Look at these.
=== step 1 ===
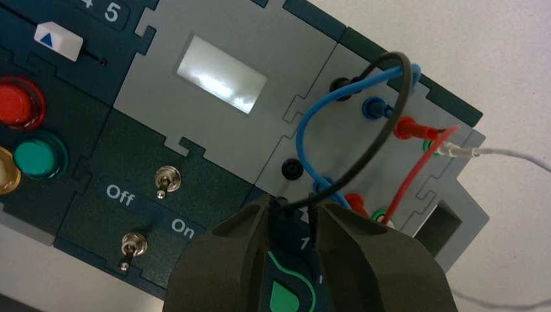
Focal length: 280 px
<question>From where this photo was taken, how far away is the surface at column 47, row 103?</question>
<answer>16.7 cm</answer>
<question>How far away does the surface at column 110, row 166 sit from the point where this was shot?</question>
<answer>17.6 cm</answer>
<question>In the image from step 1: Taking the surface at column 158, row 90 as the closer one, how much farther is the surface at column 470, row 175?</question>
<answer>10.0 cm</answer>
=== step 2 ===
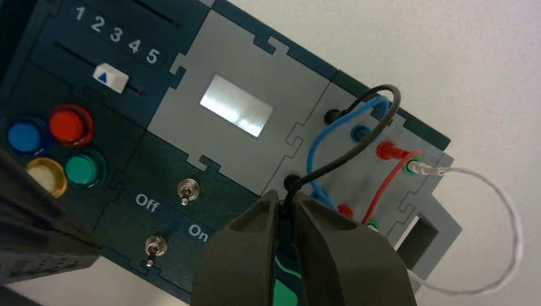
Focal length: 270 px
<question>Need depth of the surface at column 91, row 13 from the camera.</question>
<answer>19.2 cm</answer>
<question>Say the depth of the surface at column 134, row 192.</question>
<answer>20.9 cm</answer>
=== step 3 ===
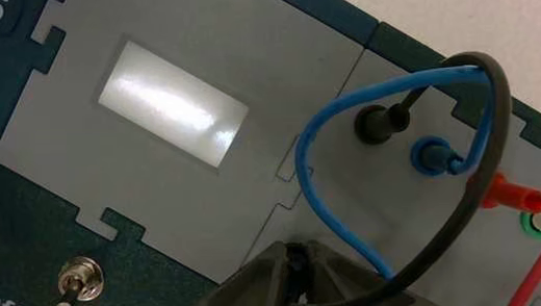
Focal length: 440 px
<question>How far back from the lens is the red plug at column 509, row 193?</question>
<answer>13.6 cm</answer>
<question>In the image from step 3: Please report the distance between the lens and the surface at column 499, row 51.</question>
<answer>23.9 cm</answer>
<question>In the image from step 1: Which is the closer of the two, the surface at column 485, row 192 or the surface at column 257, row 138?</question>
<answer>the surface at column 257, row 138</answer>
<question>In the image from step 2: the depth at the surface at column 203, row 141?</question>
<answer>20.3 cm</answer>
